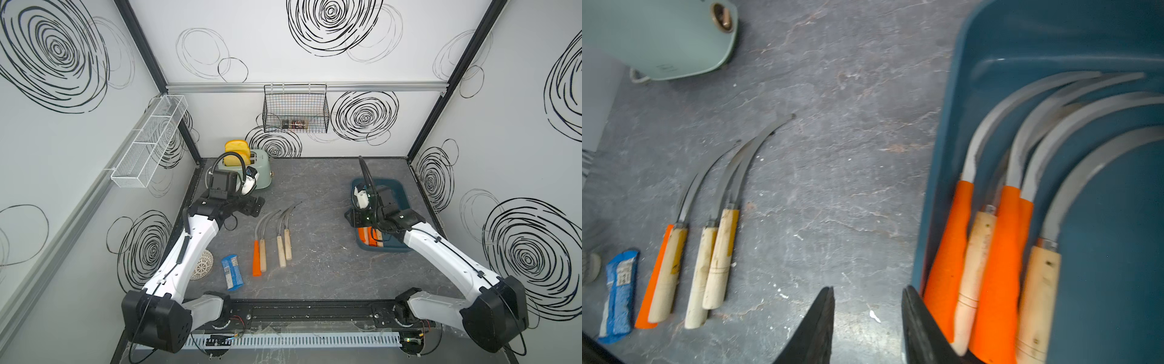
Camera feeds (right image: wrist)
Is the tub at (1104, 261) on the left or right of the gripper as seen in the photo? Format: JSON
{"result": "right"}
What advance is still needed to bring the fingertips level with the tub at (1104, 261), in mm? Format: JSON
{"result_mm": 73}
